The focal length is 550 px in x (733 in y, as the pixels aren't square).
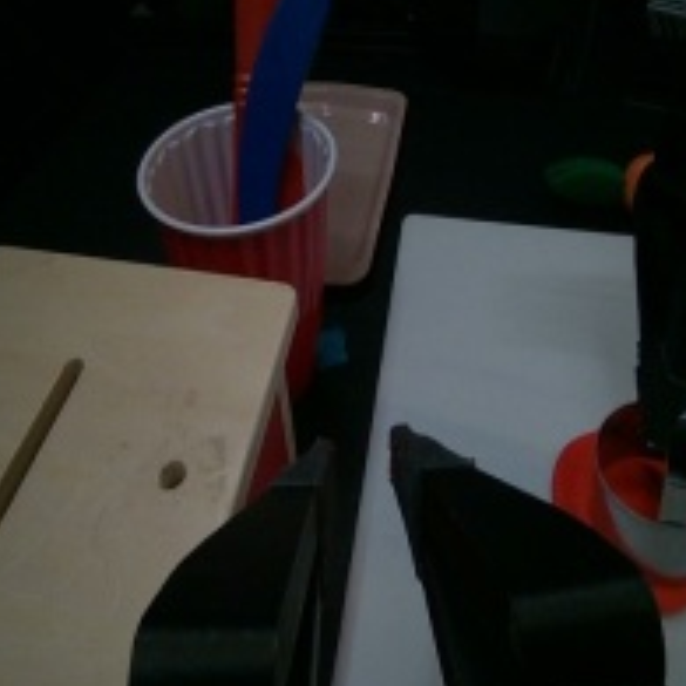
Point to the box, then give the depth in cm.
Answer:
(61, 483), 17.3 cm

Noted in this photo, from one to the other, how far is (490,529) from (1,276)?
0.225 meters

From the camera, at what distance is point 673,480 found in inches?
8.03

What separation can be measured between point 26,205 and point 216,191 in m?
0.241

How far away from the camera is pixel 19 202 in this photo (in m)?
0.460

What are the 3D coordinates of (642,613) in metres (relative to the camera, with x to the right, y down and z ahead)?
(0.040, 0.027, 0.070)

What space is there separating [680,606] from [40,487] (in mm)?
255

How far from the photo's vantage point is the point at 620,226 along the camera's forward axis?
386mm

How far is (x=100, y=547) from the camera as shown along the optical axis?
160 mm

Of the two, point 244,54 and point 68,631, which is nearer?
point 68,631

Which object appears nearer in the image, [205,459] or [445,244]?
[205,459]

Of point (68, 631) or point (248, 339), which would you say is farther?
point (248, 339)

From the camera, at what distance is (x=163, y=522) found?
16.3cm

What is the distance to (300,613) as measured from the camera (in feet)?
0.291

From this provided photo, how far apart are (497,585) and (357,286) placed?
300 mm

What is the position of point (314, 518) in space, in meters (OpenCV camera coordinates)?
(-0.005, 0.025, 0.105)

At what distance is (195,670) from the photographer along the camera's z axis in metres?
0.069

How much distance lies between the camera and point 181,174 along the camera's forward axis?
11.46 inches
